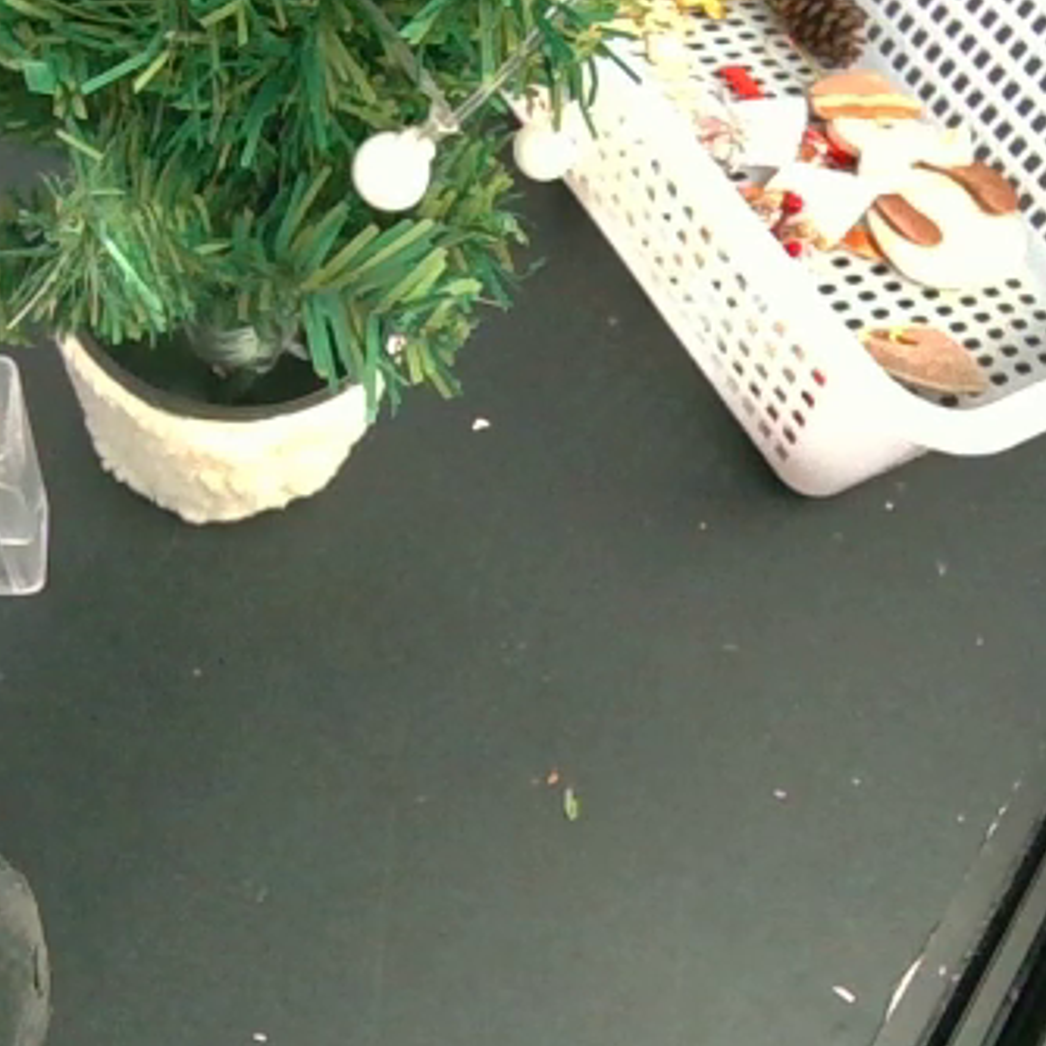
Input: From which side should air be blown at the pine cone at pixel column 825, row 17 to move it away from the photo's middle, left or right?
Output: left
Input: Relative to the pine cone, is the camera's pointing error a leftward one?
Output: yes
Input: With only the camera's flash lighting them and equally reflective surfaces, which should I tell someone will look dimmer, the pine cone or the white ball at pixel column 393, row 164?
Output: the pine cone
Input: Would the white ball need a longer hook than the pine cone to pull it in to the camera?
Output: no
